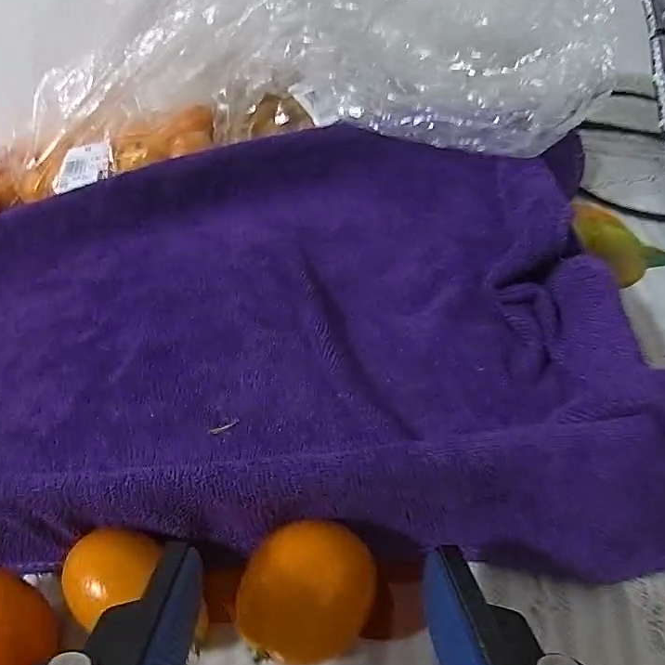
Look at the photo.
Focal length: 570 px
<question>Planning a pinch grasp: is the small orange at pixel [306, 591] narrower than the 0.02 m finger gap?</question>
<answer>no</answer>
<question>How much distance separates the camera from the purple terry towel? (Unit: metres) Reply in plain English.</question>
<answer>I'd estimate 0.215 m.</answer>
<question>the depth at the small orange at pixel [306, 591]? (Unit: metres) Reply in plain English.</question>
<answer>0.124 m, roughly.</answer>
